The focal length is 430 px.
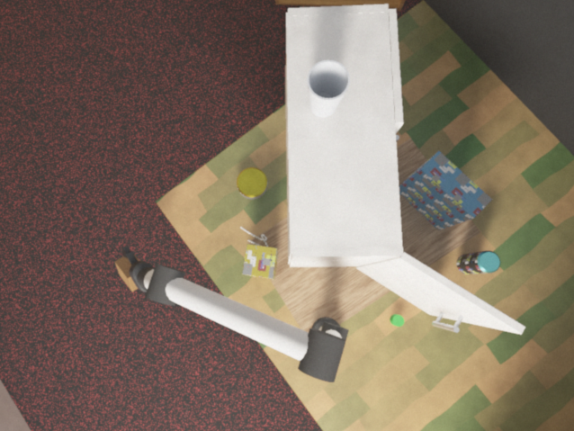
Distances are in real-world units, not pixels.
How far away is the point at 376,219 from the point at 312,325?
497 mm

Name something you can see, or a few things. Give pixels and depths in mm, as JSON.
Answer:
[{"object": "can", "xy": [479, 263], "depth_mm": 1042}, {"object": "box", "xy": [260, 261], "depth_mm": 973}]

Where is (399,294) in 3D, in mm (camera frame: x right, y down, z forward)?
(291, 205, 1135)

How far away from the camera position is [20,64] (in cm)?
218.2

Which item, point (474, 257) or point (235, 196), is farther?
point (235, 196)

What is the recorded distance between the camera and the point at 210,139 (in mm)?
2120

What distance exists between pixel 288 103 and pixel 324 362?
0.441 m

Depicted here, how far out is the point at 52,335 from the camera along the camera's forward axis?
1.966 m

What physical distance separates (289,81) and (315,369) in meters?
0.493

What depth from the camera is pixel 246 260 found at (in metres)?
0.973

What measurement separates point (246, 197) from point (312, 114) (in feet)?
1.525

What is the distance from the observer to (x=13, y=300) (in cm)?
199.0

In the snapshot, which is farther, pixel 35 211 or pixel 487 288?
pixel 35 211

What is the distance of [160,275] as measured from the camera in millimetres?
779

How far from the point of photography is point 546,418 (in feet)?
3.656

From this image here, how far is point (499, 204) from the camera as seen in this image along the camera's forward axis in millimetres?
1199

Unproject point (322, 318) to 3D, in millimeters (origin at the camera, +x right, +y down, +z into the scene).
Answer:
(91, 266, 1123)

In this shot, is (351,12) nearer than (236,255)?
Yes
